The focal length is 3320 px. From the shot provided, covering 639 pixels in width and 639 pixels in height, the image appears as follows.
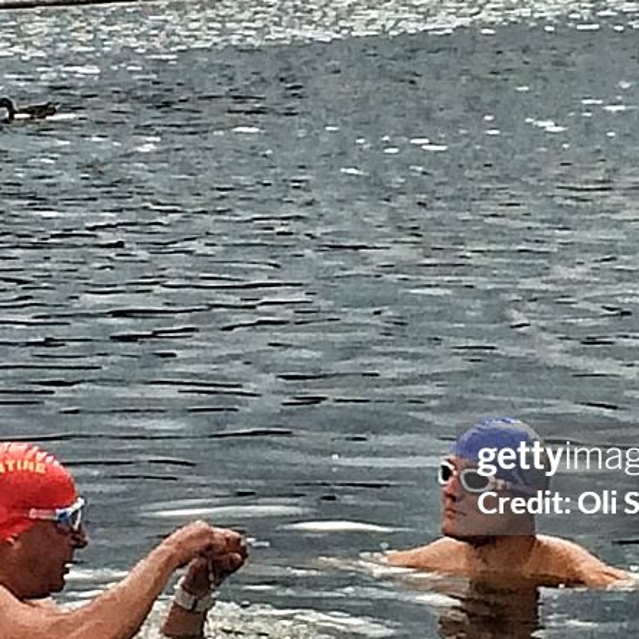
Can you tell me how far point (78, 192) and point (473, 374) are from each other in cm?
1345

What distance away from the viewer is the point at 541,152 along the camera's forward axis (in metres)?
36.8

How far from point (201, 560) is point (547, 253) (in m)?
14.6

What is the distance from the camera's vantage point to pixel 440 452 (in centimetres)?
1635

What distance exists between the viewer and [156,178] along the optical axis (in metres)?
33.7

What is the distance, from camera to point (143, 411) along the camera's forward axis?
17.7m

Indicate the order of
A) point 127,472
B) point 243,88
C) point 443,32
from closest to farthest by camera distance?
point 127,472 → point 243,88 → point 443,32

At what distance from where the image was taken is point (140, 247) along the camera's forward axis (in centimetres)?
2638

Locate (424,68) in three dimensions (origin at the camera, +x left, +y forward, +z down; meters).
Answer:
(-1.81, 56.88, -4.31)

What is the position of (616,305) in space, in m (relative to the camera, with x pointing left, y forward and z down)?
(-1.97, 22.01, -0.10)

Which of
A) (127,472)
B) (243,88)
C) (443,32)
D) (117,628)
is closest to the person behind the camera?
(117,628)

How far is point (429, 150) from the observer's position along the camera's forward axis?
1465 inches

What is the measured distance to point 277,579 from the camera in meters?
13.3

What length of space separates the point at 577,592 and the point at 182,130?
2887 cm

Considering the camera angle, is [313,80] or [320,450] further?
[313,80]

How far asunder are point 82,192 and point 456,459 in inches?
768

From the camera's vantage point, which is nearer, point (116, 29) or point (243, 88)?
point (243, 88)

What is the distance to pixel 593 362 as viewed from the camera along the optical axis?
1925 cm

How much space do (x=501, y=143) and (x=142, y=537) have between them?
24.2 meters

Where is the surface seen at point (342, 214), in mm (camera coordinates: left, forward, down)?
(-204, 29267, -930)

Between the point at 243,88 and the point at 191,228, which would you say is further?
the point at 243,88

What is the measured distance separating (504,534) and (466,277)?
1102cm

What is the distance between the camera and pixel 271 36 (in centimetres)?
7068
